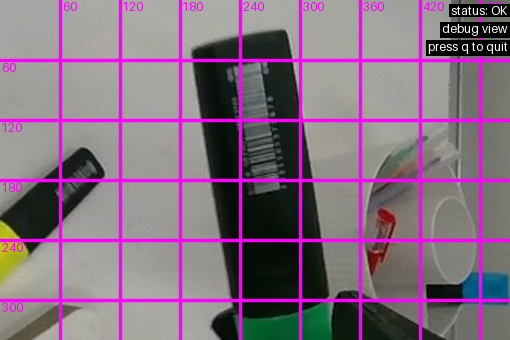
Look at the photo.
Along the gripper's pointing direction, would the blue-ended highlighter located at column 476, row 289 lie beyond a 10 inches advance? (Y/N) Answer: N
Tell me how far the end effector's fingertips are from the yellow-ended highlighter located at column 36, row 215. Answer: Around 8.0 inches
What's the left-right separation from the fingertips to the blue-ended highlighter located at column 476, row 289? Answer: Right 9.4 inches
